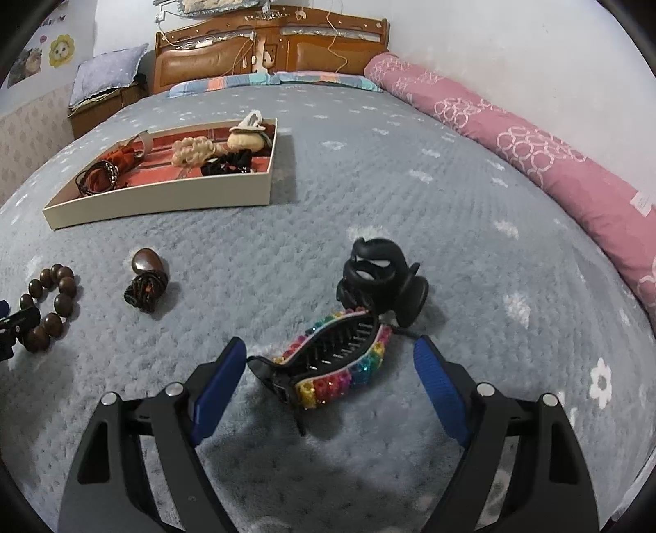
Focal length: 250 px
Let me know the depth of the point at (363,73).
~139.1 cm
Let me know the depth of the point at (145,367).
~11.2 cm
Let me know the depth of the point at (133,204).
~19.8 cm
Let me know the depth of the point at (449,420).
~6.8 cm
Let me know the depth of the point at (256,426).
~10.0 cm
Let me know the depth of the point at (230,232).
~20.4 cm
